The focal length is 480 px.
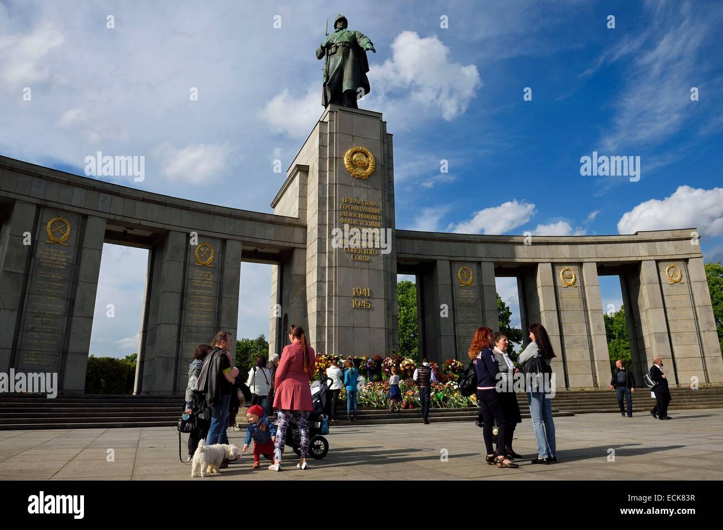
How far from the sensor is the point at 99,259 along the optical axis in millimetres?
21562

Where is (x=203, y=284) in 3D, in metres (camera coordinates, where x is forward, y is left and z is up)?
(23.78, 7.74, -0.94)

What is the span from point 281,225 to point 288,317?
16.0ft

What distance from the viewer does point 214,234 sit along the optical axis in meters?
24.5

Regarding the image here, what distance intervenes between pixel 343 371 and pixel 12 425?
9.55m

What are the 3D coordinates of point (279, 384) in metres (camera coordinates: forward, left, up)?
(7.03, 1.19, -1.73)

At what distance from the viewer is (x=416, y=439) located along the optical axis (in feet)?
33.8

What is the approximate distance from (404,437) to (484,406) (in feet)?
14.2

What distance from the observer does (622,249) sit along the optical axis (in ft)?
101

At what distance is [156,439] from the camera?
1079cm

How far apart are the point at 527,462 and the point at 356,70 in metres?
23.6

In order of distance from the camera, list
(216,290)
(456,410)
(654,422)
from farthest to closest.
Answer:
1. (216,290)
2. (456,410)
3. (654,422)

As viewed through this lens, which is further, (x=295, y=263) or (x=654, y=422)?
(x=295, y=263)

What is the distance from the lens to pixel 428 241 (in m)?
29.1

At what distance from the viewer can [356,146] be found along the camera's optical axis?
25.3 metres

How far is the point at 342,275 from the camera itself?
76.3 ft

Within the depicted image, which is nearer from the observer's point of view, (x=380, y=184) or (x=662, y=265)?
(x=380, y=184)

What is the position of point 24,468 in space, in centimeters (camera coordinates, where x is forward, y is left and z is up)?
(627, 436, -264)

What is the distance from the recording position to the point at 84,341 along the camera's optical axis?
20.5m

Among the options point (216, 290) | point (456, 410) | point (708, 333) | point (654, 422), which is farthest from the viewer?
point (708, 333)

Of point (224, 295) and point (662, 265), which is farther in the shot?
point (662, 265)

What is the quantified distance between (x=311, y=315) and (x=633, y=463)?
17.5m
